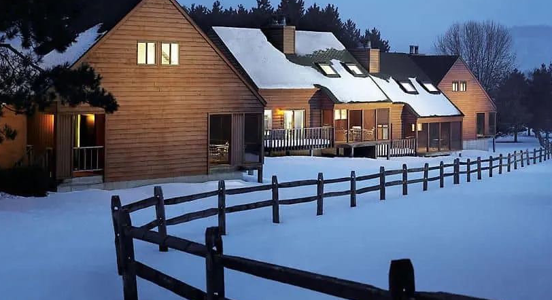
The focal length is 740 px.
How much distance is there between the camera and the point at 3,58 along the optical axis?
2083 cm

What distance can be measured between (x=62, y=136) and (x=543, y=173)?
2548 cm

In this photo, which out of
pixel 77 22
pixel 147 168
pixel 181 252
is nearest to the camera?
pixel 181 252

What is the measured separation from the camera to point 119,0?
28941mm

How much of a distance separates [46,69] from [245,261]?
615 inches

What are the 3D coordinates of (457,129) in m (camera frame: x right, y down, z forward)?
(13.95, -1.59, 57.14)

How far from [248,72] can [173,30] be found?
1544cm

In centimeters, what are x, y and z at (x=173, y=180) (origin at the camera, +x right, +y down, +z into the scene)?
(-392, 115, 2832)

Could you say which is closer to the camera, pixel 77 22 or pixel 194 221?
pixel 194 221

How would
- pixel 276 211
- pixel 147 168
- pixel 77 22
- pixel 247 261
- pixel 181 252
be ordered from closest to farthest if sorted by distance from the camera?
pixel 247 261 → pixel 181 252 → pixel 276 211 → pixel 77 22 → pixel 147 168

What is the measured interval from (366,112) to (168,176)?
1023 inches

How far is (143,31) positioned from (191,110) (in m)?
3.56

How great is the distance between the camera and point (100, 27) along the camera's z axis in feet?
90.2

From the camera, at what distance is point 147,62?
2739 cm

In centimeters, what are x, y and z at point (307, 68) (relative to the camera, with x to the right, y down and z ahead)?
(197, -507, 4641)

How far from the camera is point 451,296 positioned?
536cm

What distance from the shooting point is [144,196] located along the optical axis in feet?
80.5

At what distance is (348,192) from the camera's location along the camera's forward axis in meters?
21.6

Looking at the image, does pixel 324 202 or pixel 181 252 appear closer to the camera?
pixel 181 252

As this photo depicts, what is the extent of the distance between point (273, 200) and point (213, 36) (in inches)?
1150

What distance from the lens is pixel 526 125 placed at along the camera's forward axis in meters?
77.3

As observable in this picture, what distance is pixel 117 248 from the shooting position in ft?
36.9

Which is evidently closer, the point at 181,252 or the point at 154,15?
the point at 181,252
